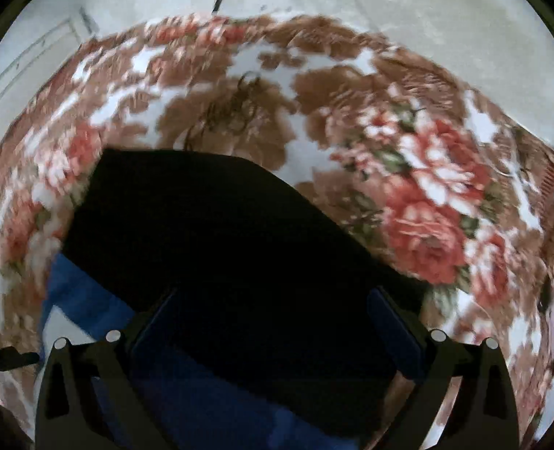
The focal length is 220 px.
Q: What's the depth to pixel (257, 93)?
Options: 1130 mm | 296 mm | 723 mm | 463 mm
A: 296 mm
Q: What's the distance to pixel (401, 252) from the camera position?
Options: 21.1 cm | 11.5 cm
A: 21.1 cm
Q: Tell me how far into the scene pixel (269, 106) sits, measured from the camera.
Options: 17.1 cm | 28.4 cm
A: 28.4 cm
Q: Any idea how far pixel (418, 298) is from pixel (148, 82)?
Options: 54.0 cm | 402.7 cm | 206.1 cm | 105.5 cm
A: 54.0 cm
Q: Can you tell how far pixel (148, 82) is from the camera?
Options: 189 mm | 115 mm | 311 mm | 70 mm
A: 311 mm
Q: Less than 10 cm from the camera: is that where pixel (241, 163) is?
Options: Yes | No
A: No
